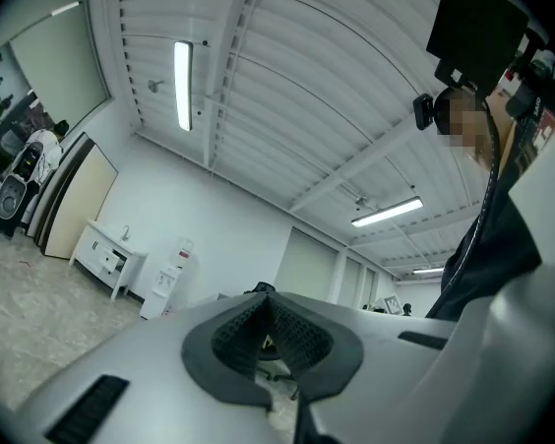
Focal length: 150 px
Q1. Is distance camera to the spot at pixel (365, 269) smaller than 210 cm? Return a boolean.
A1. False

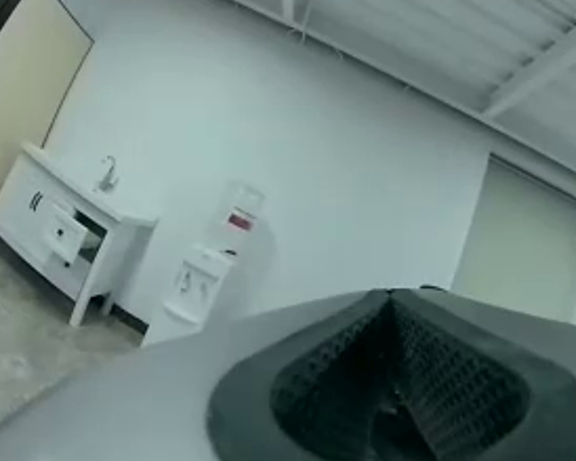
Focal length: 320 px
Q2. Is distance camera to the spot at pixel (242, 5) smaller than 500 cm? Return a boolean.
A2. True

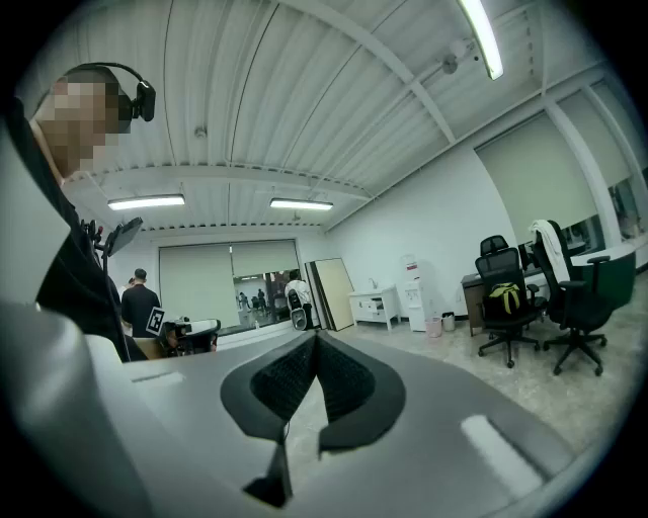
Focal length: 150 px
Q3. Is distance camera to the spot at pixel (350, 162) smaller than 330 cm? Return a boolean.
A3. True

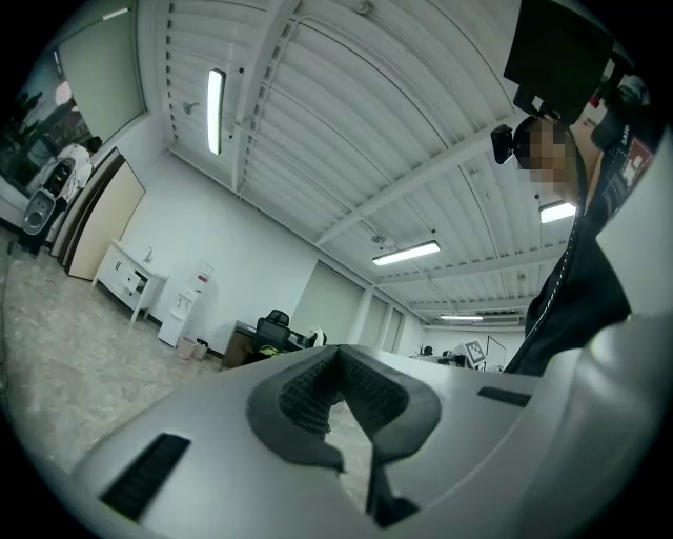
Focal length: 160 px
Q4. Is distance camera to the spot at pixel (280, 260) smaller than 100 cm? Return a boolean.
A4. False

